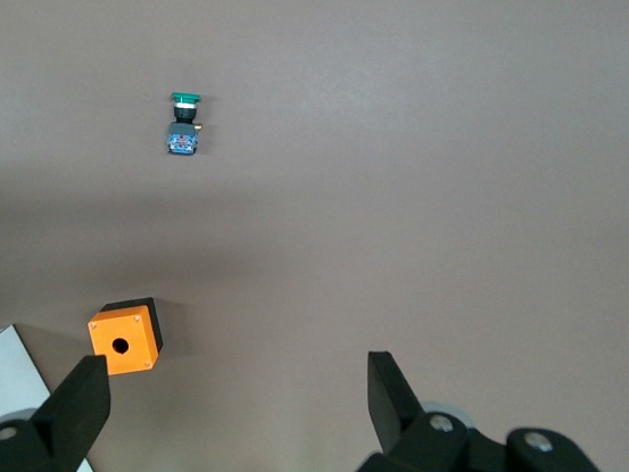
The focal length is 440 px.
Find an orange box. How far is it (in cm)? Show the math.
Position in the image: (124, 330)
Opposite edges: (119, 301), (131, 371)
Apparent size = √((131 − 119)² + (371 − 301)²) = 71 px
Physical size ≈ 9.6 cm
Distance from the camera = focal length × physical size / apparent size = 440 × 9.6 / 71 = 59.5 cm
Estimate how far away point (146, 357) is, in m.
0.582
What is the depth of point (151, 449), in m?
0.674
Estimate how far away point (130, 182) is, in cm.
60.7
